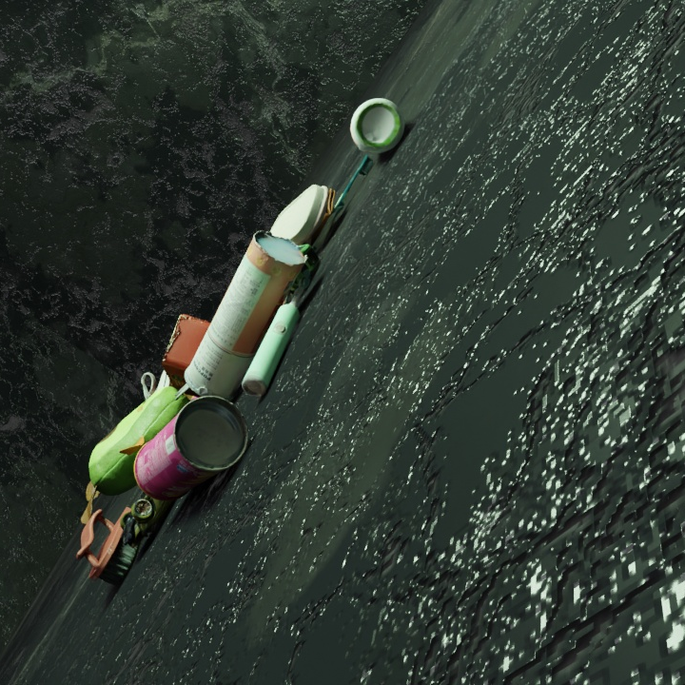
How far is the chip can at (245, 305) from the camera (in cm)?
106.5
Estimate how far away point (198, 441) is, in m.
0.837
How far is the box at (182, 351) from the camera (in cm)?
131.7
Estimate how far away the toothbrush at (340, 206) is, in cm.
124.7
